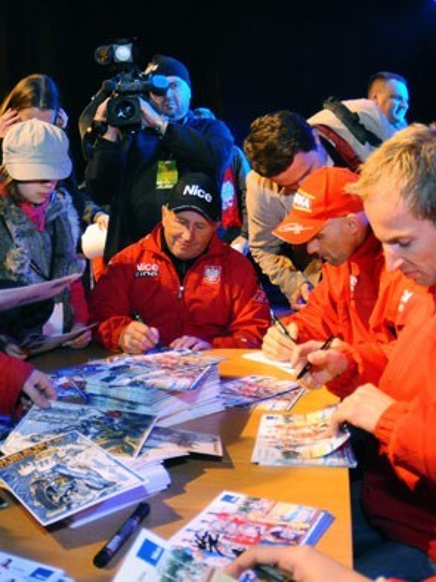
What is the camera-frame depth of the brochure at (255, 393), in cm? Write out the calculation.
Edges: (221, 398), (295, 382)
Physical size across the line of sight ≈ 22.8 cm
Size in the image = √((295 − 221)² + (398 − 382)²) = 76 px
Focal length ≈ 770 px
Depth = focal length × physical size ÷ size in the image = 770 × 22.8 ÷ 76 = 231.0 cm
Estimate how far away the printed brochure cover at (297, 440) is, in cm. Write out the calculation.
Edges: (251, 459), (356, 462)
Physical size across the line of sight ≈ 25.2 cm
Size in the image = √((356 − 251)² + (462 − 459)²) = 105 px
Depth = focal length × physical size ÷ size in the image = 770 × 25.2 ÷ 105 = 184.8 cm
